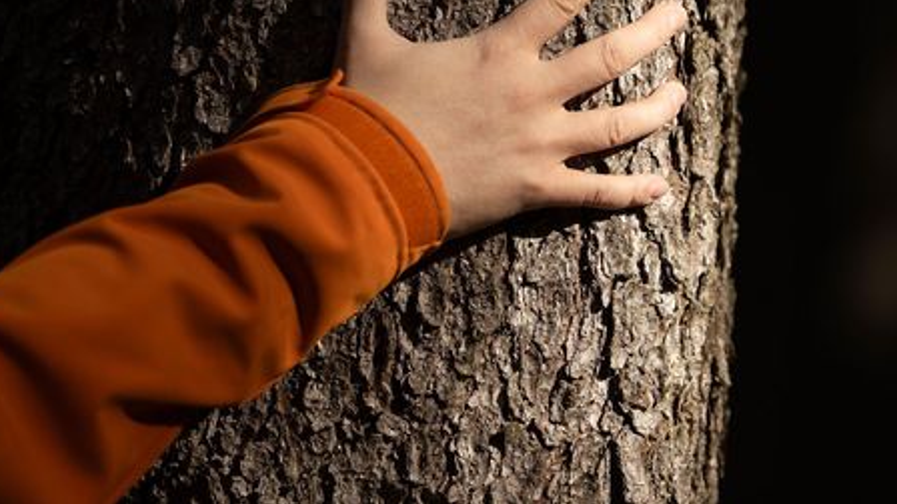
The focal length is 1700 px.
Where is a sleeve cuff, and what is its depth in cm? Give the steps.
Location: (381, 155)
Endpoints: (307, 83), (449, 229)
Size in pixels = √((449 - 307)² + (229 - 83)²) = 204 px
Real size ≈ 8.6 cm
Distance from the camera = focal length · real size / size in pixels = 1700 · 8.6 / 204 = 71.7 cm
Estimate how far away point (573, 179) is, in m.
0.76
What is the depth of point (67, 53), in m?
0.77
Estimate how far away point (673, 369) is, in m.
0.82
